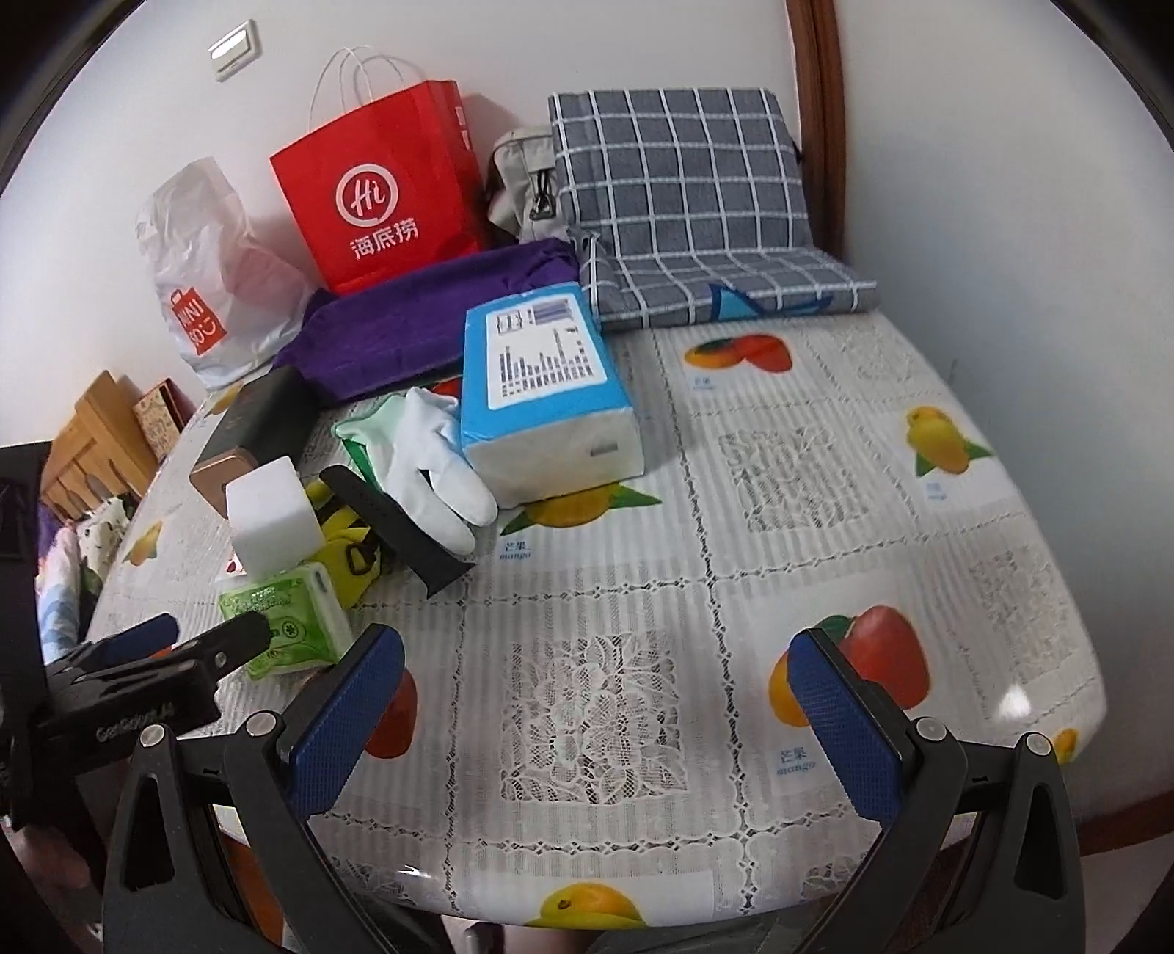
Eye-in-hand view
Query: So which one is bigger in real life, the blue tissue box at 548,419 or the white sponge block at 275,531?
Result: the blue tissue box
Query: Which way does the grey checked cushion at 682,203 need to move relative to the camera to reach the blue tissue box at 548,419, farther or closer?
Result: closer
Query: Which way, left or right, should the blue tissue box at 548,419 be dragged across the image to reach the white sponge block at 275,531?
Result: left
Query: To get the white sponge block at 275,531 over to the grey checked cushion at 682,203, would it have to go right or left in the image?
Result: right
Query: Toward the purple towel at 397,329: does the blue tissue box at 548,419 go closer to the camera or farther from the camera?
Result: farther
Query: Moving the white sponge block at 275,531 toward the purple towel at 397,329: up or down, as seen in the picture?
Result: up
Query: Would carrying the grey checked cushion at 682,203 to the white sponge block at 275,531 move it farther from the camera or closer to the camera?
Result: closer
